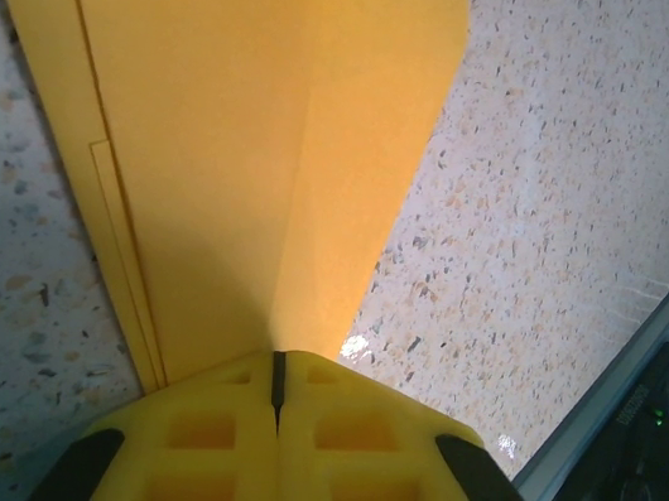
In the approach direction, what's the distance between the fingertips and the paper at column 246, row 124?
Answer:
0.010 meters
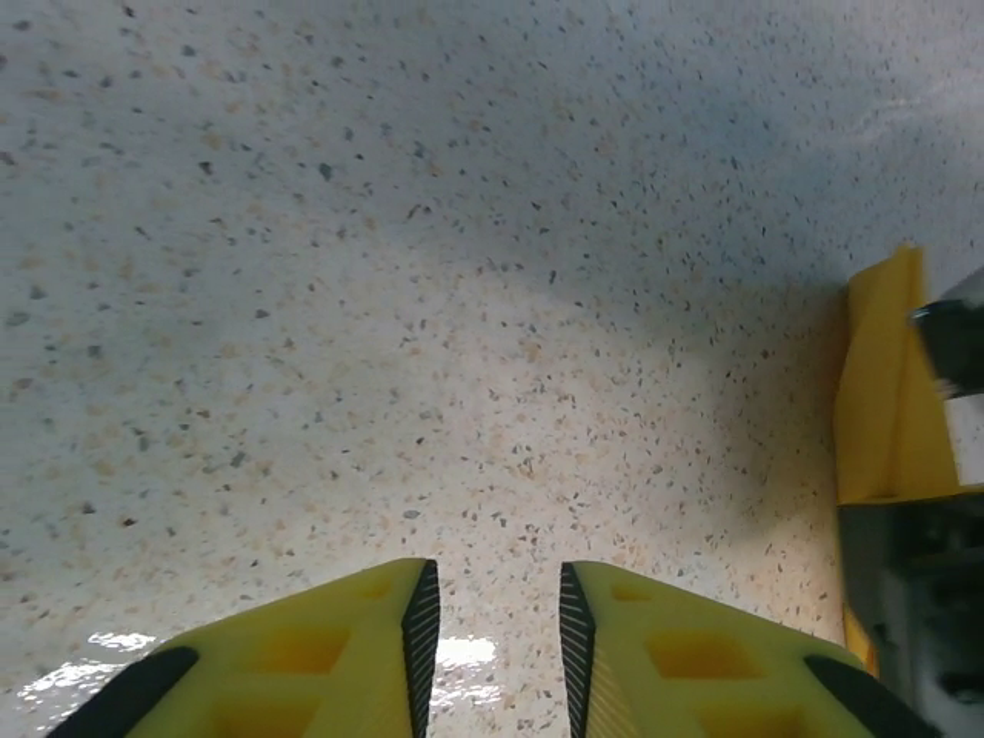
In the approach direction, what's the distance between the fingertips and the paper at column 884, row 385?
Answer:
0.128 meters
